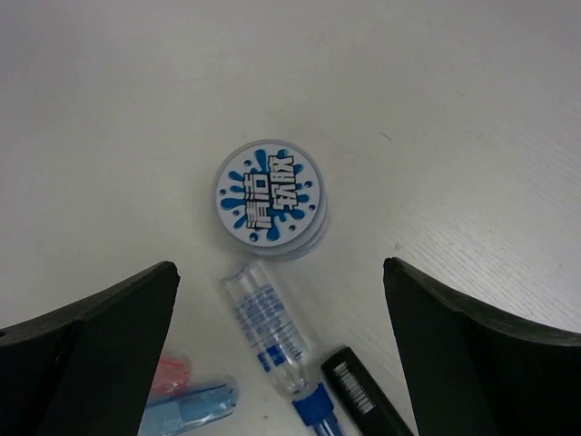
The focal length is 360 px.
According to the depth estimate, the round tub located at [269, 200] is 20cm from the camera.
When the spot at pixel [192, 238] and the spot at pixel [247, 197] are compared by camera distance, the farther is the spot at pixel [192, 238].
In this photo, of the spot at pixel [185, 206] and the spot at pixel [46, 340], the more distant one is the spot at pixel [185, 206].
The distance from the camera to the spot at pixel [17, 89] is 31cm.
